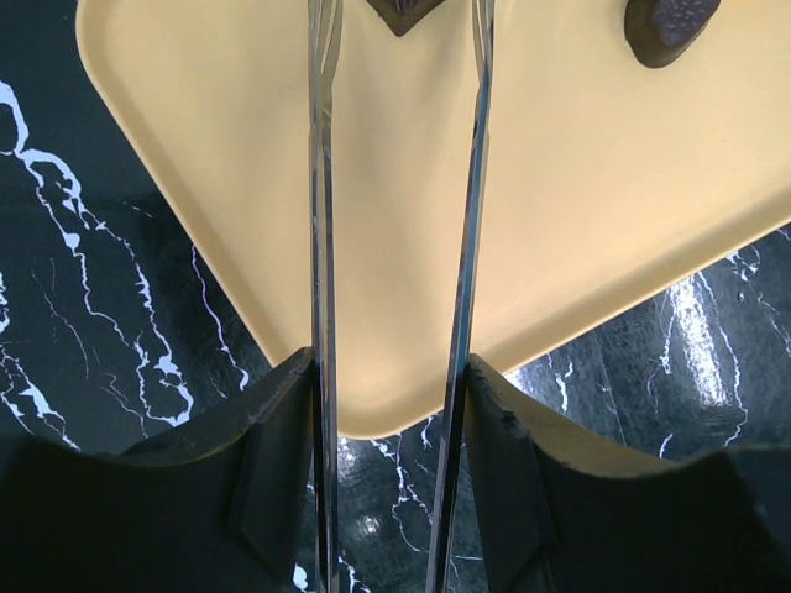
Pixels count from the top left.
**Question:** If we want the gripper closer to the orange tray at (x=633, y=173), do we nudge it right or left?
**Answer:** right

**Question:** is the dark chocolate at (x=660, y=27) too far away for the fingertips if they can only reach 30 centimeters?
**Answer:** no

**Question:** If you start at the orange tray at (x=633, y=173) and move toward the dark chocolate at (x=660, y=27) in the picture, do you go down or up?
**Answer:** up

